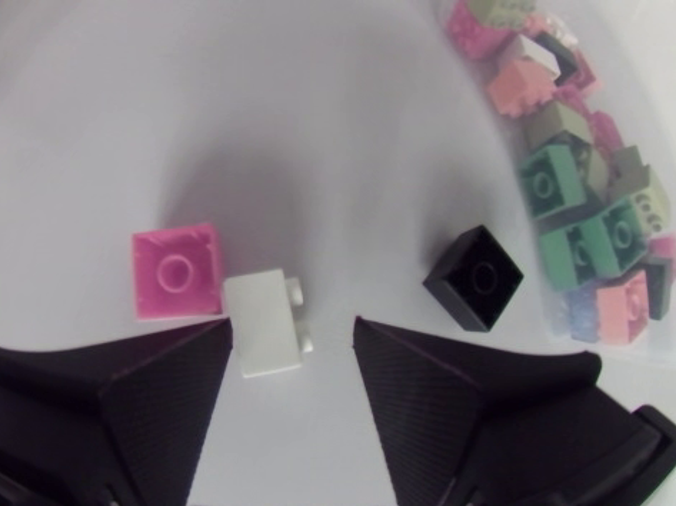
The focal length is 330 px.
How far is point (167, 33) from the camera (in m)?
0.154
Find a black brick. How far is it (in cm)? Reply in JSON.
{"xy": [473, 279], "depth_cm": 11.5}
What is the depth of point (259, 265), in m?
0.131
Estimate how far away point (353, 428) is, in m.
0.120
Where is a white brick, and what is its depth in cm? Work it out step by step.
Location: (267, 323)
Opposite edges: (258, 271), (277, 371)
Apparent size = sqrt((277 - 258)^2 + (371 - 271)^2) = 102 px
Real size ≈ 3.2 cm
Distance from the camera = focal length * real size / apparent size = 330 * 3.2 / 102 = 10.4 cm
